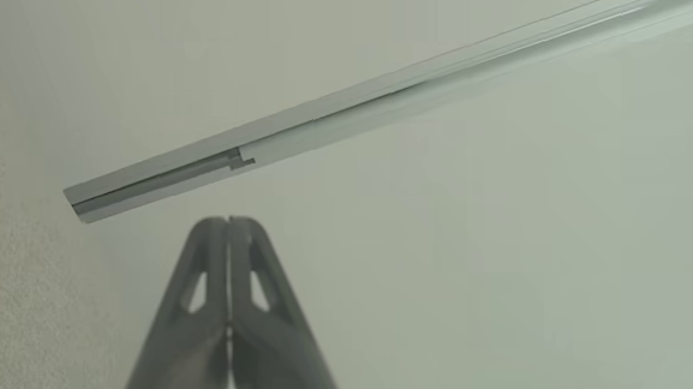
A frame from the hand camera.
### Is the surface at 252,151 located more distant from the camera compared to the surface at 119,73?
yes

### Is the surface at 52,209 located more distant from the camera compared to the surface at 67,76?
no

### Is the surface at 404,48 located more distant from the camera compared to the surface at 78,262?
yes

### How far is the surface at 384,253 from where the picture was taken? A rough figure will do.
919mm

### How much distance lies between the surface at 404,48 and the surface at 119,73, point to point? A rough figure will do.
353mm

